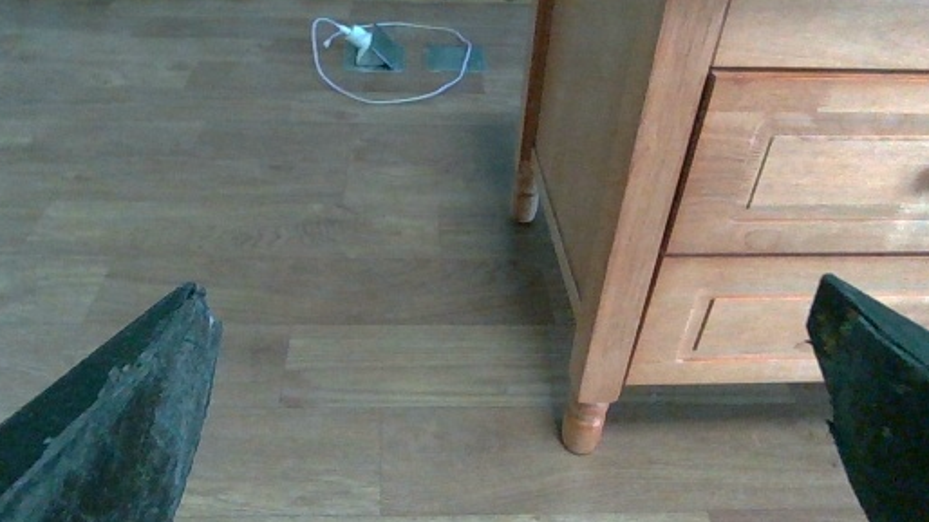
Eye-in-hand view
tool tip to the top drawer at (x=808, y=20), distance please
=> The Euclidean distance from the gripper fingertips to the top drawer at (x=808, y=20) is 0.406 m.
